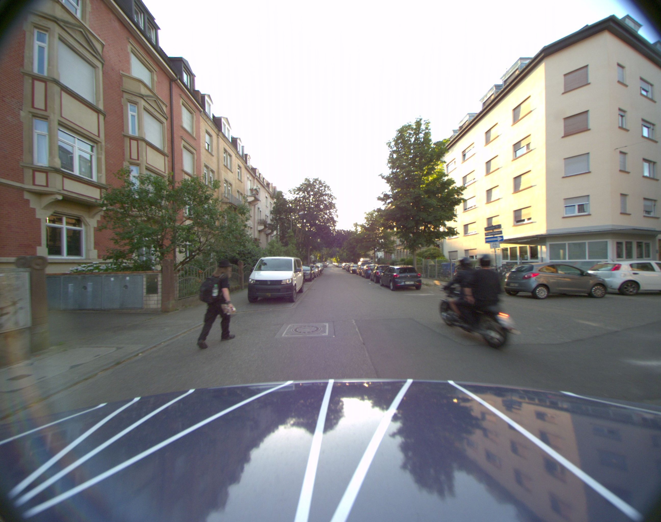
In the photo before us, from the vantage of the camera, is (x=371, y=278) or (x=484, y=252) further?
(x=484, y=252)

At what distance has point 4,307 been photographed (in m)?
3.57

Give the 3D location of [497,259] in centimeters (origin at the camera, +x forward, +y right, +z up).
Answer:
(2159, 1544, 38)

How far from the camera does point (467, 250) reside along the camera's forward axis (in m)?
26.6

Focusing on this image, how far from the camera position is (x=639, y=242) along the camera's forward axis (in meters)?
16.0

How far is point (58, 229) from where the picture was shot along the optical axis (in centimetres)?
995

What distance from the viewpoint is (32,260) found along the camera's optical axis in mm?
8878

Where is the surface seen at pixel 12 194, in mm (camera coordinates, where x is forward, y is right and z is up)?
(8357, -11509, 2472)

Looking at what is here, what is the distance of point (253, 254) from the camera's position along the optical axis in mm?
18573

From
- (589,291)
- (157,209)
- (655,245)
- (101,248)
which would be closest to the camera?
(157,209)

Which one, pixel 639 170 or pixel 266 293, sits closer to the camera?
pixel 266 293

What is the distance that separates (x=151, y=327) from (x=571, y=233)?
22680 millimetres

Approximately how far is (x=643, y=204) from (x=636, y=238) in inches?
112

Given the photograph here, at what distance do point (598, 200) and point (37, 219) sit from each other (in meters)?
29.4

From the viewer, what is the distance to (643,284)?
976cm

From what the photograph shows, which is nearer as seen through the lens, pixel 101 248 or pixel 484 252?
pixel 101 248

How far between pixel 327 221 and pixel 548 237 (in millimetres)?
22609

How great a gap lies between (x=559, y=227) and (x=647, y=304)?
9831 millimetres

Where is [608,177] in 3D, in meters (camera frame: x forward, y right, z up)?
(14.61, 17.44, 5.41)

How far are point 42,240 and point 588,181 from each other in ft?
96.2

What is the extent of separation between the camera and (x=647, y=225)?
16.4 meters

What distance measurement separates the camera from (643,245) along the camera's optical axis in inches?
643

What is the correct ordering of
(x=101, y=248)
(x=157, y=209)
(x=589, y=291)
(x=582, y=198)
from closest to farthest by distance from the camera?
(x=157, y=209) < (x=589, y=291) < (x=101, y=248) < (x=582, y=198)
